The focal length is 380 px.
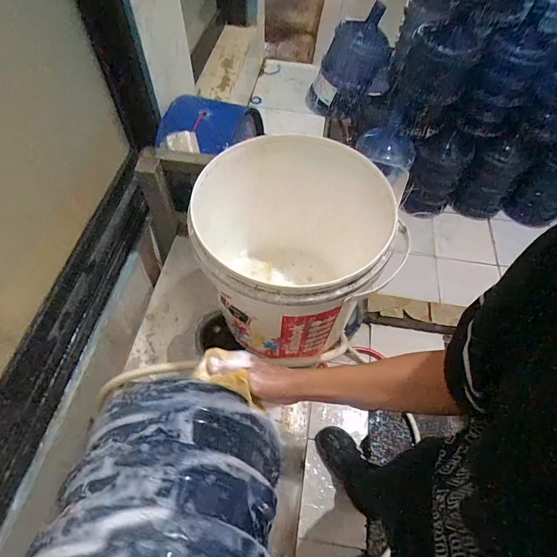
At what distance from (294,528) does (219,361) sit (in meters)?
0.324

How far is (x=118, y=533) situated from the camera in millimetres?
339

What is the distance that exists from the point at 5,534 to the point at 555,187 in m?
2.423

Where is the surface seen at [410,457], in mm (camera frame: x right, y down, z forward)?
(441, 602, 1269)

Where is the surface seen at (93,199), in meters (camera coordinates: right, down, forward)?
(-0.511, -0.219, 1.047)

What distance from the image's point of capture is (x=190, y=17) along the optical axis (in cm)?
180.7

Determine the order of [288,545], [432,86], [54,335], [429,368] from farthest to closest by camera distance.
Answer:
[432,86], [54,335], [288,545], [429,368]

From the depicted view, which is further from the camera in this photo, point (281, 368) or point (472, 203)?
point (472, 203)

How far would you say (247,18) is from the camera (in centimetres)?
186.0

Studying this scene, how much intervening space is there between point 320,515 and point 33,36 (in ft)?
4.903

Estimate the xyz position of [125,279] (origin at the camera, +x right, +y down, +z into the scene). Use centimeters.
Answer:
(-36.7, 0.3, 90.8)

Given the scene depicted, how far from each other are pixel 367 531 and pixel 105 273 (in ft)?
3.754

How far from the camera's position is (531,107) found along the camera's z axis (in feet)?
5.302

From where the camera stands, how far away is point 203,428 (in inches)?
17.66

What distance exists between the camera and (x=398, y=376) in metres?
0.474

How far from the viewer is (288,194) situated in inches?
28.40

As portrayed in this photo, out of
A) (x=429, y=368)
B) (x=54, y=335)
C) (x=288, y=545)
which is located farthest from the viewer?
(x=54, y=335)

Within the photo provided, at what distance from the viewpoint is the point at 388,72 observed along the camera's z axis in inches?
74.99

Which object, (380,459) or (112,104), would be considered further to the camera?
(380,459)

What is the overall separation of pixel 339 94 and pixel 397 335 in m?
1.298

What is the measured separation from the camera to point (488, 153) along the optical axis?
177.6 centimetres

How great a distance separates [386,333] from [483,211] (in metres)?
1.007

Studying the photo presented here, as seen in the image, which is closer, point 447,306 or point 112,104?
point 112,104
